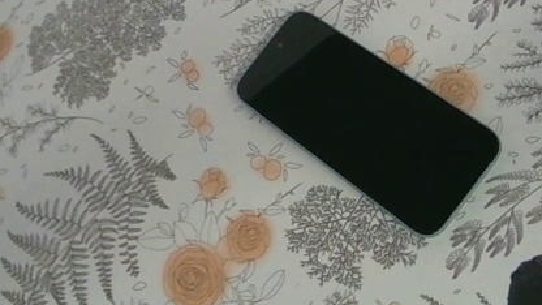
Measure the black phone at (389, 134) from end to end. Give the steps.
Physical size ≈ 14.5 cm
Edge pixels: (268, 43), (468, 193)
Apparent size = √((468 - 268)² + (193 - 43)²) = 250 px
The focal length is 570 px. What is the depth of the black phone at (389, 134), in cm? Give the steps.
Depth = focal length × physical size / apparent size = 570 × 14.5 / 250 = 33.1 cm
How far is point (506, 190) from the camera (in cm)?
30.2
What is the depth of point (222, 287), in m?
0.332
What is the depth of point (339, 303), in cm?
31.0
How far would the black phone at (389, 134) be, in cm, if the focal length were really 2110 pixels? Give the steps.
Depth = focal length × physical size / apparent size = 2110 × 14.5 / 250 = 122.4 cm
